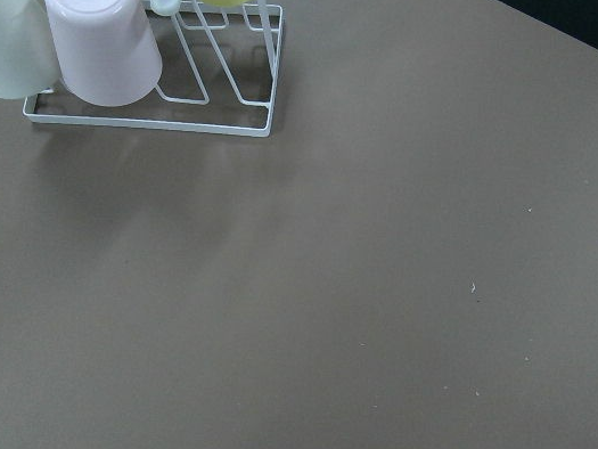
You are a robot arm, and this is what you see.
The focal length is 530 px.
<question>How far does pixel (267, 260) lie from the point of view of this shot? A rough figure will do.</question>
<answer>Roughly 46 centimetres.</answer>
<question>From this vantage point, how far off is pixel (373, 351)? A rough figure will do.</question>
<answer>Its depth is about 43 centimetres.</answer>
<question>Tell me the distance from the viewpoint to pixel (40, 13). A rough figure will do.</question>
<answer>About 38 centimetres from the camera.</answer>
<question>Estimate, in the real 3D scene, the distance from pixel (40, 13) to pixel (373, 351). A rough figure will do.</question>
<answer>Straight line: 35 centimetres.</answer>
